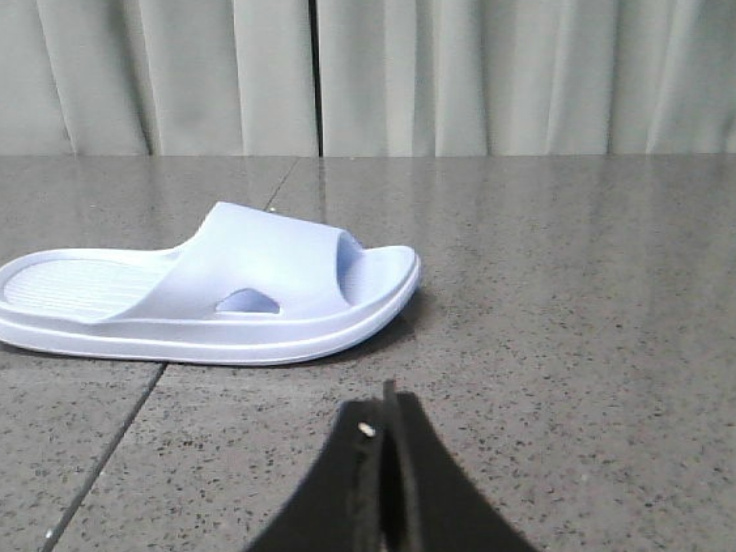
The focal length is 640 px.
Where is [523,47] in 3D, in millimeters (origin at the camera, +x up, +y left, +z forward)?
(247, -168, 698)

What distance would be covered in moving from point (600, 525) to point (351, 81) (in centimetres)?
58.6

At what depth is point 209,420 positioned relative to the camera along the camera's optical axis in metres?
0.282

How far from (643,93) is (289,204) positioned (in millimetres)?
422

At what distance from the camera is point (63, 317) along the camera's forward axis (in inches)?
12.82

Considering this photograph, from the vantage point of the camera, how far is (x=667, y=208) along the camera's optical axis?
55.1cm

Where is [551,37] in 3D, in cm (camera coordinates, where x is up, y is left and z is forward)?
(25.3, -19.4, 68.4)

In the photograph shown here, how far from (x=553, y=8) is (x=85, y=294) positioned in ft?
1.815

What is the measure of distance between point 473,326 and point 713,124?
528 mm

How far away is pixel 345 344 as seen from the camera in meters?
0.320

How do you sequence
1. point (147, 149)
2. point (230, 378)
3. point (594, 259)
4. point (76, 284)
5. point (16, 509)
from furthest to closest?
point (147, 149), point (594, 259), point (76, 284), point (230, 378), point (16, 509)

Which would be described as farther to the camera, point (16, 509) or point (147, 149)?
point (147, 149)

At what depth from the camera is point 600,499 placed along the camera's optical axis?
235mm

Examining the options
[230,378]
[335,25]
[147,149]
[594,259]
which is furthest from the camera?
[147,149]

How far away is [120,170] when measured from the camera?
696 mm

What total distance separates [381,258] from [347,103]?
39.4 centimetres

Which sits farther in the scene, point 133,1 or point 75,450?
point 133,1

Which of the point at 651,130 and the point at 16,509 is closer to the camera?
the point at 16,509

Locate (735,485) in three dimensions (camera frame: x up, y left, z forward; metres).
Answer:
(-0.077, -0.136, 0.240)

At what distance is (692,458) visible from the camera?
254 millimetres

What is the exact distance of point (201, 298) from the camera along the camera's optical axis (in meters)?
0.316

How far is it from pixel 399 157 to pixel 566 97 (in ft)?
0.638

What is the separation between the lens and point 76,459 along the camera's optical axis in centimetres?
25.9
